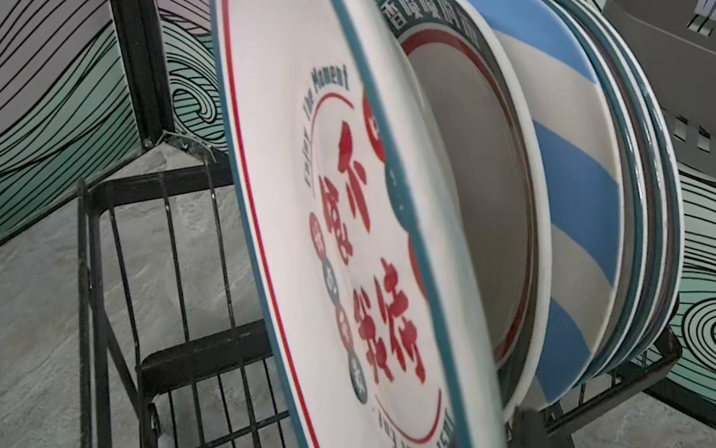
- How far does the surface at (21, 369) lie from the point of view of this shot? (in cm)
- Maybe 52.6 cm.
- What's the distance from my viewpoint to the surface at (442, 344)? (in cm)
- The surface at (442, 344) sits about 6.7 cm away.
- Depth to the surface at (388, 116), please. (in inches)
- Somewhere near 2.6 in.
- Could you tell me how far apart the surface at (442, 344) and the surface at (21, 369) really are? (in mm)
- They're about 540 mm apart.
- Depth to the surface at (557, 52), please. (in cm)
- Around 18.9 cm.
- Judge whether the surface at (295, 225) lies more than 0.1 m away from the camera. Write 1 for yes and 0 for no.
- 1
